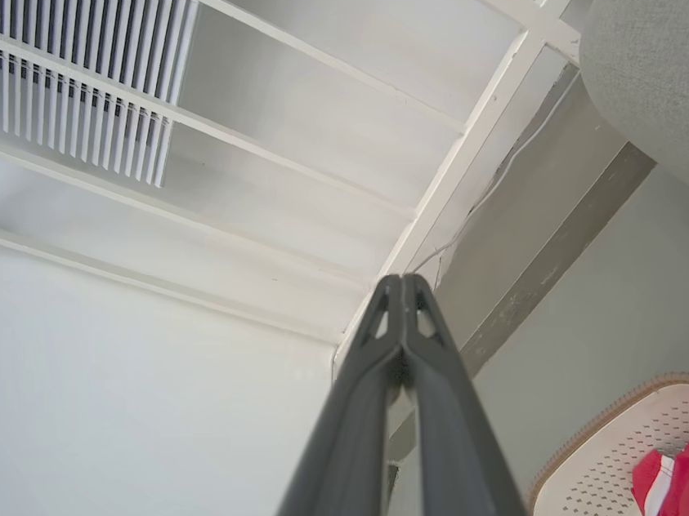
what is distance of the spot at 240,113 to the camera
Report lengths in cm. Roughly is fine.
94 cm
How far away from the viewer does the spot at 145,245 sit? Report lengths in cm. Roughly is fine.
95 cm
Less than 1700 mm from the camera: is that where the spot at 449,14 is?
Yes
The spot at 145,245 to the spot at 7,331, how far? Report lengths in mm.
309 mm
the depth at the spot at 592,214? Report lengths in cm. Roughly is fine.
61 cm
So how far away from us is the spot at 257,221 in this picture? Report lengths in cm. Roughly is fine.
105 cm
